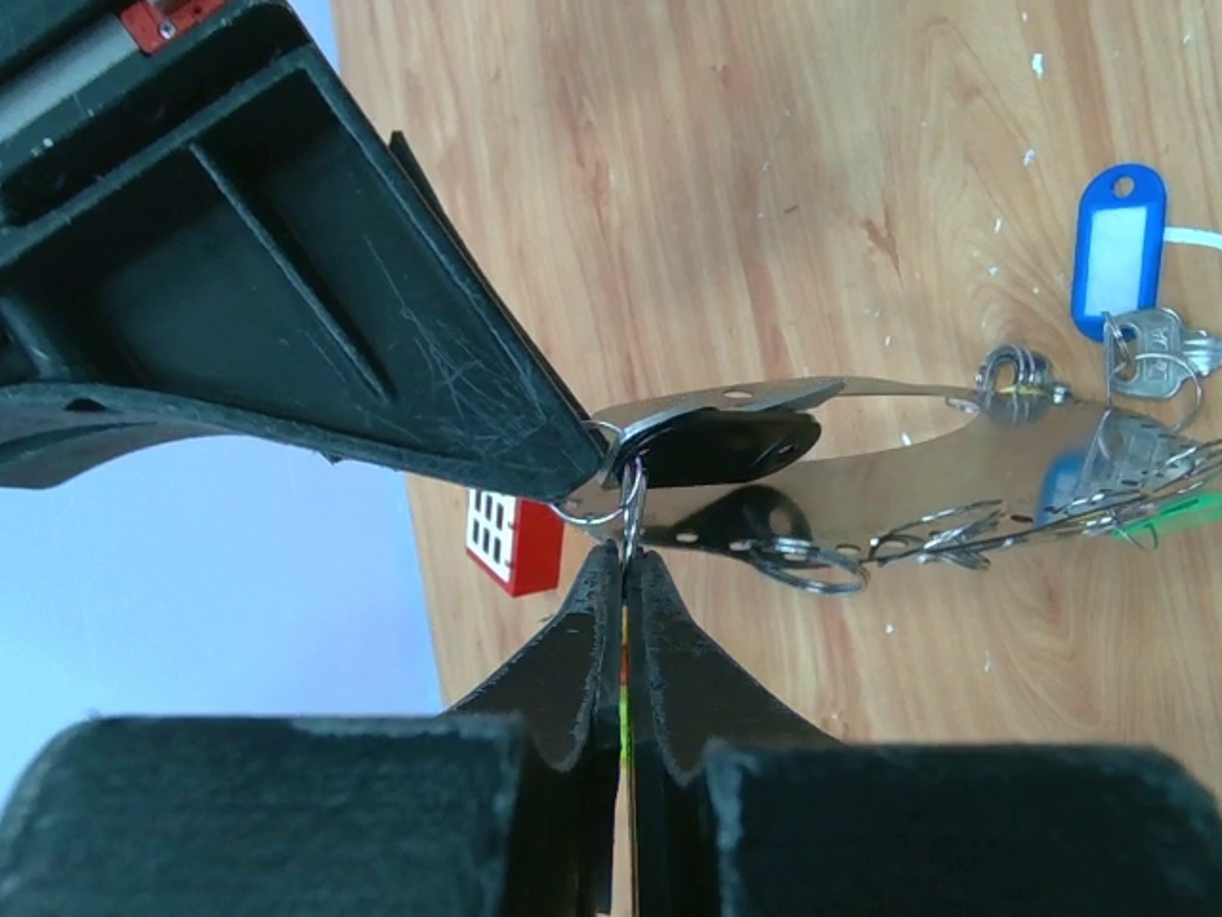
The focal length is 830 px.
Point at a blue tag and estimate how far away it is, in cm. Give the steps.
Pixel: (1123, 199)
Edge pixels: (1113, 312), (1126, 165)
Size in pixels = √((1126 − 1113)² + (312 − 165)²) = 148 px
True size ≈ 4.0 cm
Depth = focal length × true size ÷ size in pixels = 830 × 4.0 ÷ 148 = 22.4 cm
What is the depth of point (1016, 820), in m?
0.032
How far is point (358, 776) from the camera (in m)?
0.033
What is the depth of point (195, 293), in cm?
13.5
